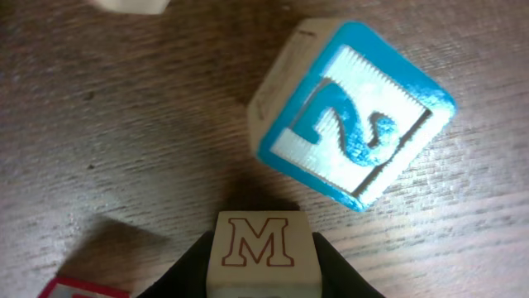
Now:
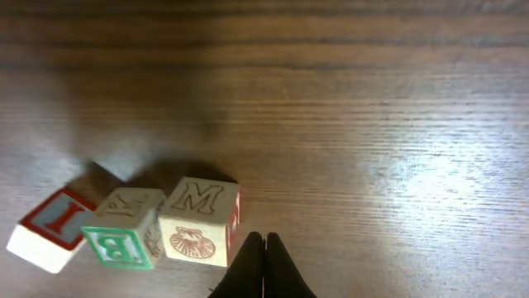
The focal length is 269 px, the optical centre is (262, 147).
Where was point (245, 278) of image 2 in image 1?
on the gripper
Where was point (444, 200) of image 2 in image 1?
out of view
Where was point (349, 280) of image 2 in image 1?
out of view
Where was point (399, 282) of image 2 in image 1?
out of view
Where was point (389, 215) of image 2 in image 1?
out of view
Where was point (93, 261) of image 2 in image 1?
out of view
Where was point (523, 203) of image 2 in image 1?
out of view
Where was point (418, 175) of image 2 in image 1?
out of view
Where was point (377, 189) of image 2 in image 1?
out of view
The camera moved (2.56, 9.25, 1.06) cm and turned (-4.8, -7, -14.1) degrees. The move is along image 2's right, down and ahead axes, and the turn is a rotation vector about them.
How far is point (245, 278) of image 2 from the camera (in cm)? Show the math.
In image 1: it moves with the camera, so can't triangulate
Estimated depth ≈ 6.2 cm
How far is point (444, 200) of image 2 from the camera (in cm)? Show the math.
In image 1: out of view, so can't triangulate
Estimated depth ≈ 12.6 cm
